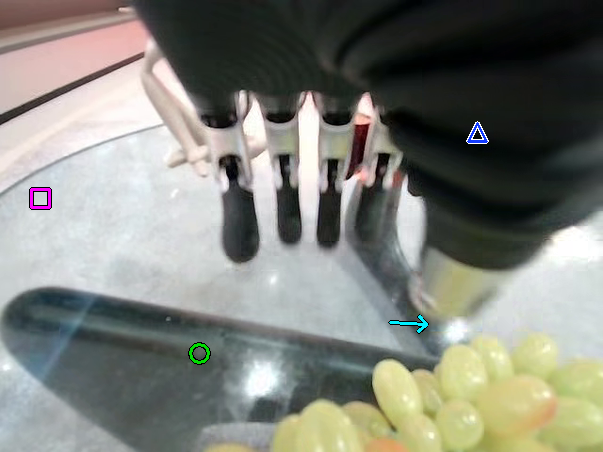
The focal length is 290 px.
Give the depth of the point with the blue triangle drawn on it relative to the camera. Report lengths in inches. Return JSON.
{"result_in": 2.1}
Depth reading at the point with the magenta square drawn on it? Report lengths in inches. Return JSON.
{"result_in": 11.2}
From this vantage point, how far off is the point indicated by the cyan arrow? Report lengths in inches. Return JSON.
{"result_in": 8.7}
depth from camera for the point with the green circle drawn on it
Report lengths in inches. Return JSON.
{"result_in": 7.7}
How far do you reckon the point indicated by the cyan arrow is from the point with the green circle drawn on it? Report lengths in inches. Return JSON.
{"result_in": 6.4}
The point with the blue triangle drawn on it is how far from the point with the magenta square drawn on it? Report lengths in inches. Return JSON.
{"result_in": 14.6}
